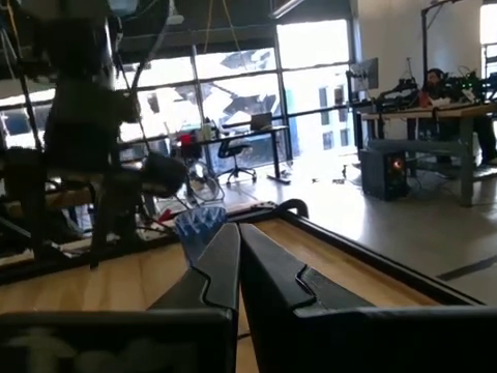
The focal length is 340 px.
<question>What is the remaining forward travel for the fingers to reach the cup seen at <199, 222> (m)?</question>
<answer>About 0.401 metres.</answer>
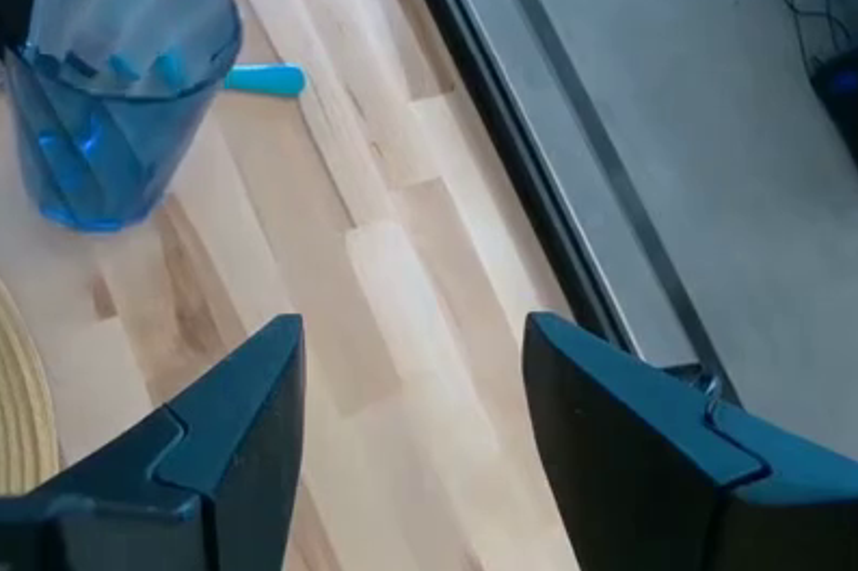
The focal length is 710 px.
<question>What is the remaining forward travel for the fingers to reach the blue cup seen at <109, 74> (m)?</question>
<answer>About 0.173 metres.</answer>
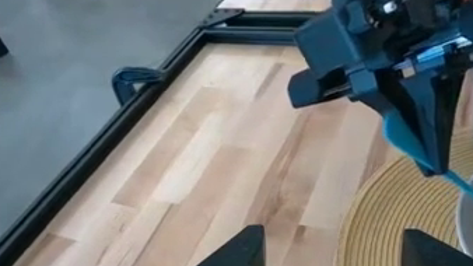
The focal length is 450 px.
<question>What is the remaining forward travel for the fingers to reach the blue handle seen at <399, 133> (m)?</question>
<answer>About 0.217 metres.</answer>
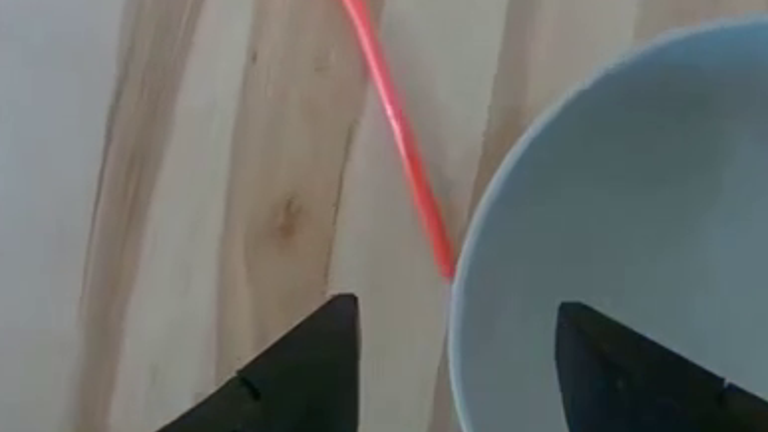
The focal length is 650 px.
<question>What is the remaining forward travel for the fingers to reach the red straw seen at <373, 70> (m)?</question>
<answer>About 0.130 metres.</answer>
